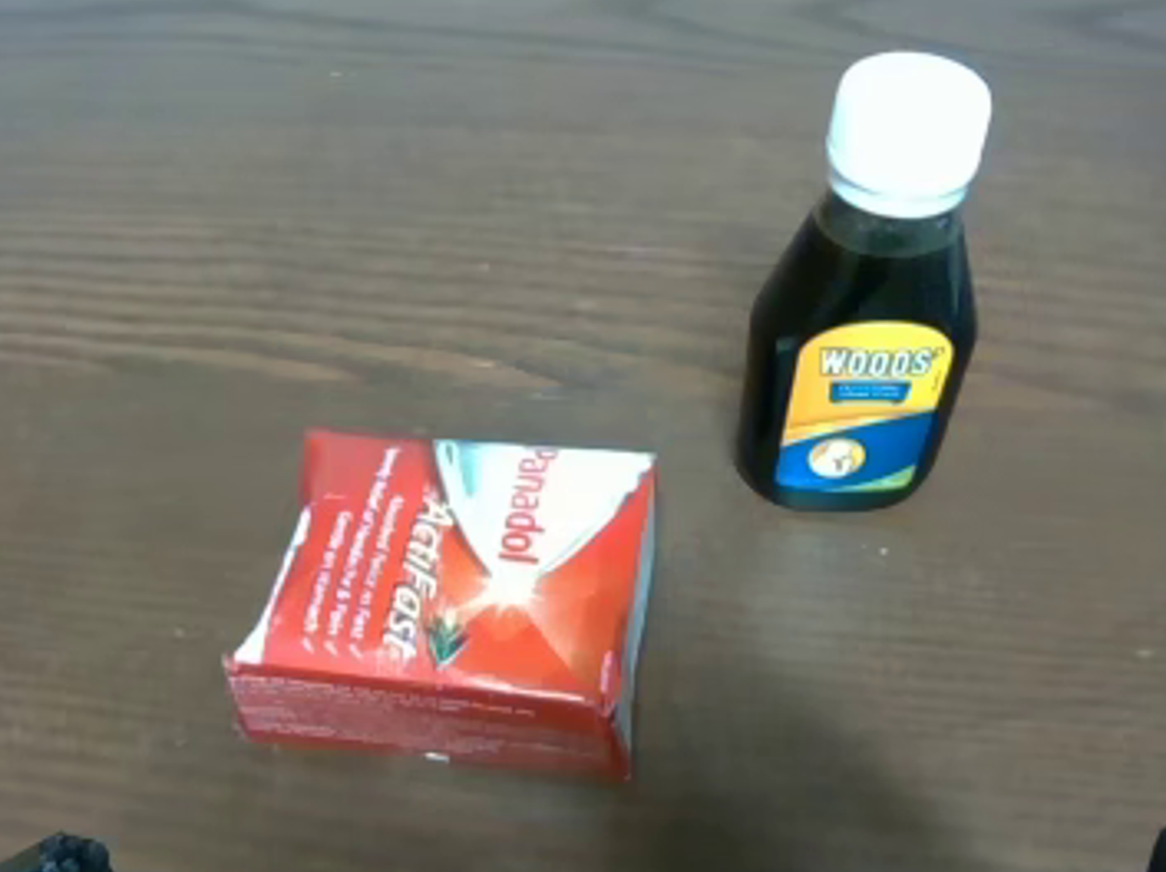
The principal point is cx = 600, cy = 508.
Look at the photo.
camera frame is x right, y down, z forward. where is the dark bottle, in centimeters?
(5.6, -4.7, 23.0)
